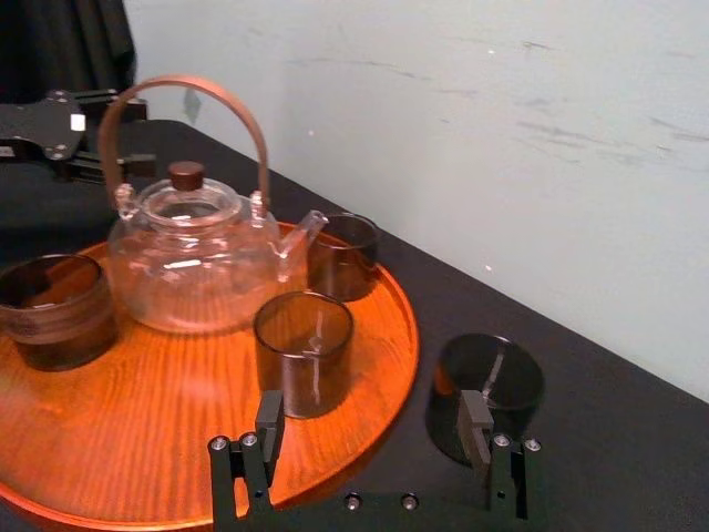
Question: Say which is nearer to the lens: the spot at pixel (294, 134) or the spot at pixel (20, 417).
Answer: The spot at pixel (20, 417).

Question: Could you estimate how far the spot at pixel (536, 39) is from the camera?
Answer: About 34.8 centimetres.

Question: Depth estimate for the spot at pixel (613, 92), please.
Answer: About 32.4 centimetres.

